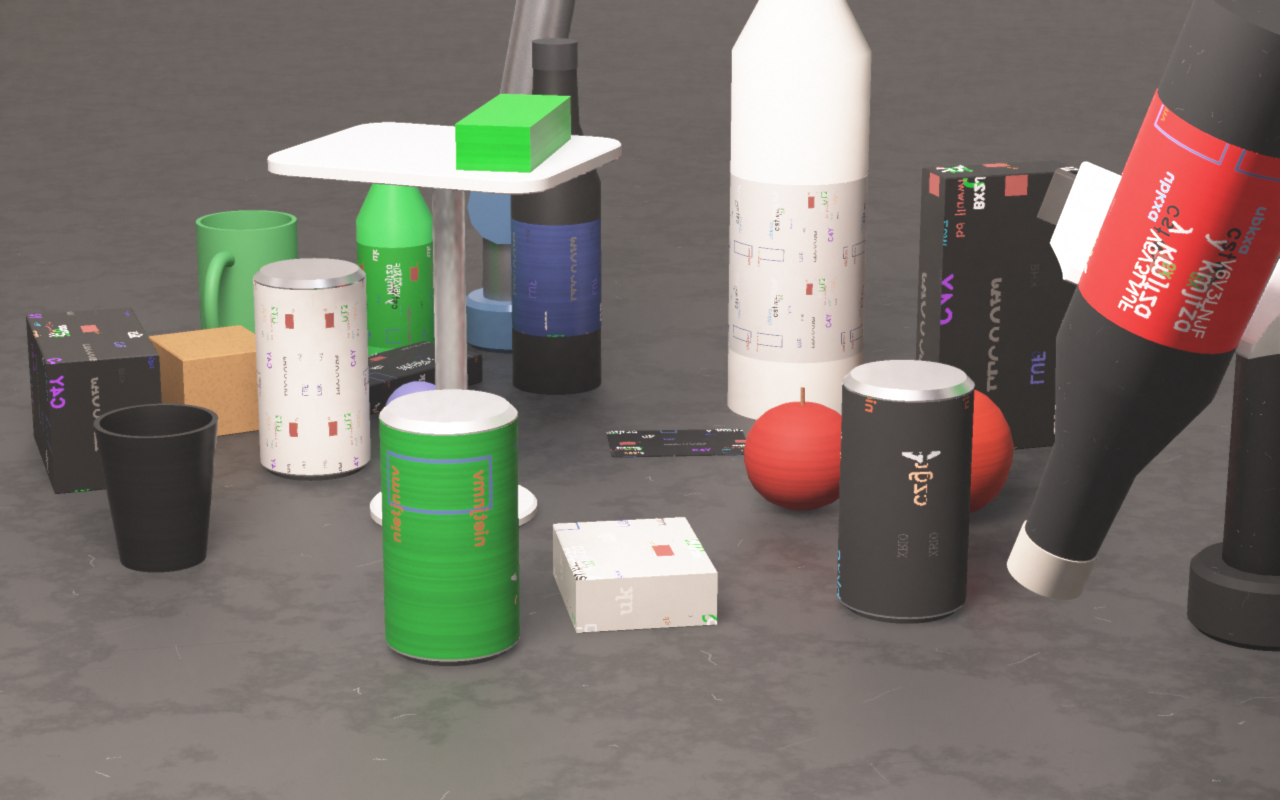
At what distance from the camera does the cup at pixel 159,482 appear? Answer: about 1.31 meters
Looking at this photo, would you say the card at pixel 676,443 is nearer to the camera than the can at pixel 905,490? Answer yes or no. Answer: no
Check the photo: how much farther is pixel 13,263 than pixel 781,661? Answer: about 0.83 meters
